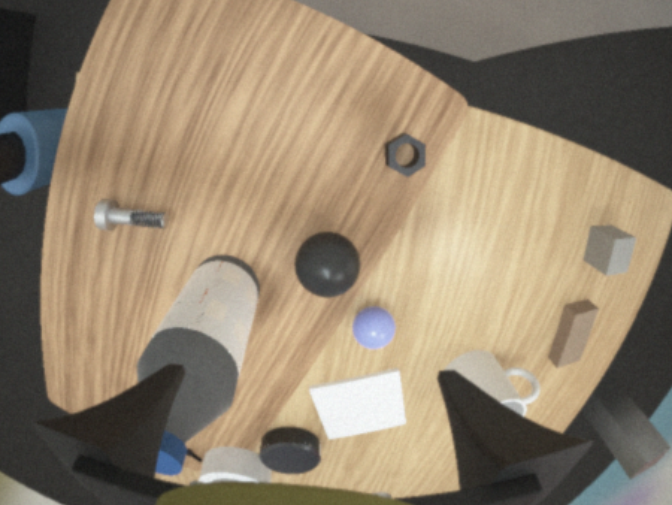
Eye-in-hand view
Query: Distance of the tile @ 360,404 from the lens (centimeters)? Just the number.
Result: 39.0
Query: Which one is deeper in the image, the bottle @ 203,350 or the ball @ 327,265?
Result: ball
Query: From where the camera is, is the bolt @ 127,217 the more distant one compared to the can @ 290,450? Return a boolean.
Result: false
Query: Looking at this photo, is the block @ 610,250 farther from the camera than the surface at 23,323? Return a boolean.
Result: false
